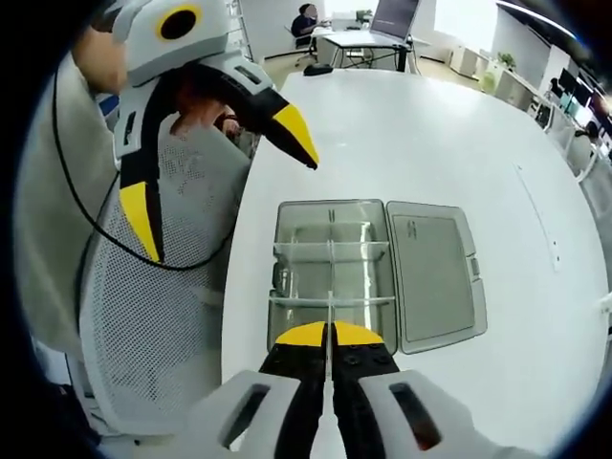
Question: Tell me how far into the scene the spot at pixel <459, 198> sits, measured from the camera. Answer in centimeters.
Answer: 26.2 cm

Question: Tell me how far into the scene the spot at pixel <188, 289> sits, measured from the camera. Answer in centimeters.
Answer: 21.7 cm

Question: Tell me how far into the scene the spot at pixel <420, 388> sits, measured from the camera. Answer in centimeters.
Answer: 4.6 cm

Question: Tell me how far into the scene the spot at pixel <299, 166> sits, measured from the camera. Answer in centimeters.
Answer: 31.3 cm

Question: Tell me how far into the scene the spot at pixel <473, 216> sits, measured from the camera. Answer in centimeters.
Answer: 24.6 cm

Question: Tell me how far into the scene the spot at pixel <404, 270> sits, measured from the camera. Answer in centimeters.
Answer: 19.9 cm

